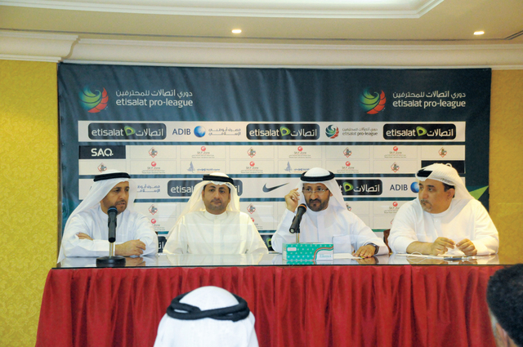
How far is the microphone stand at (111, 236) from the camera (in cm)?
431.9
